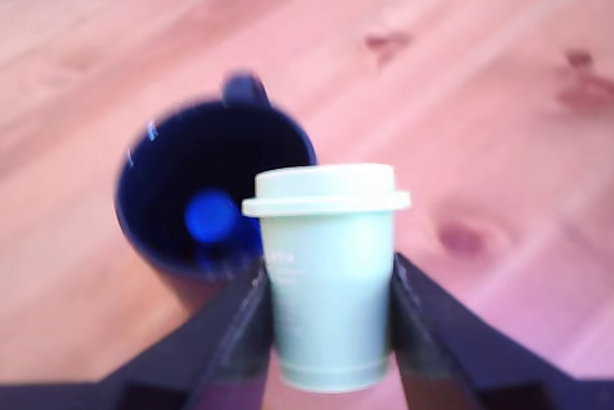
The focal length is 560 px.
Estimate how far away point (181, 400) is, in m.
0.07
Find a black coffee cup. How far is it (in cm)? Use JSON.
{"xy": [186, 179], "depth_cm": 27.1}
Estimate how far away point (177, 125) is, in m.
0.25
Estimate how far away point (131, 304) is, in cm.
29.7
